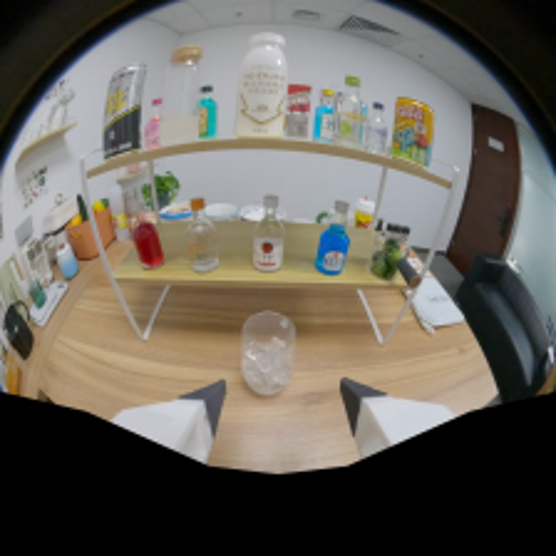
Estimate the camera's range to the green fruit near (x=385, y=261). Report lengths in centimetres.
27.8
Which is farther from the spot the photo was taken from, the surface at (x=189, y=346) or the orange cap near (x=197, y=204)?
surface at (x=189, y=346)
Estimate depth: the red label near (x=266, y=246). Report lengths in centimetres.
26.3
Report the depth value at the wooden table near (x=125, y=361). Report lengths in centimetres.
31.2
